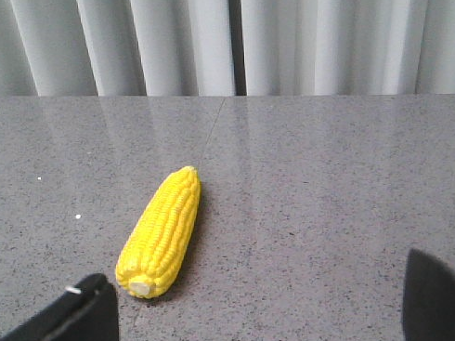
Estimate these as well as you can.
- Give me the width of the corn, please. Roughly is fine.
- Roughly 49 millimetres
